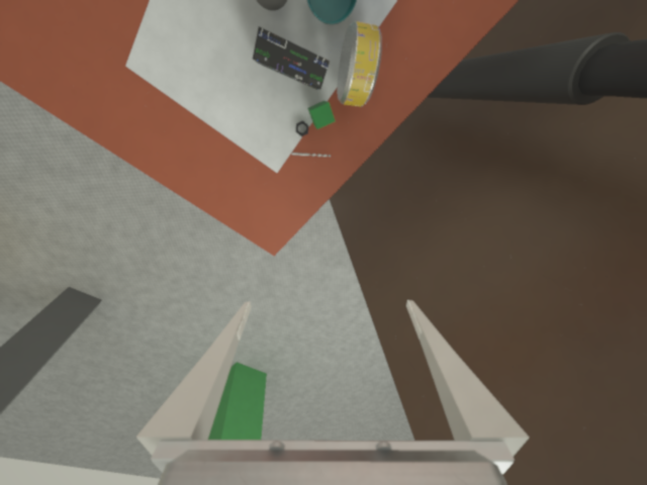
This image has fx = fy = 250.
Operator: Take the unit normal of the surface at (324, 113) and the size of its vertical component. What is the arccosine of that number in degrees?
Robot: 0
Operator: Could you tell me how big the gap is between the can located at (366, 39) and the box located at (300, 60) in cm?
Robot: 2
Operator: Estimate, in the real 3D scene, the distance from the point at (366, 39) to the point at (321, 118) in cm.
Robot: 9
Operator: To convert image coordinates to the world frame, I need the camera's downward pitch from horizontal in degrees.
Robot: 58
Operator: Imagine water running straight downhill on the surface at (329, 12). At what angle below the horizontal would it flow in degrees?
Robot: 0
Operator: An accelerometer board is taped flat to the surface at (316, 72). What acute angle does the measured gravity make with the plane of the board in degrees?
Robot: 90
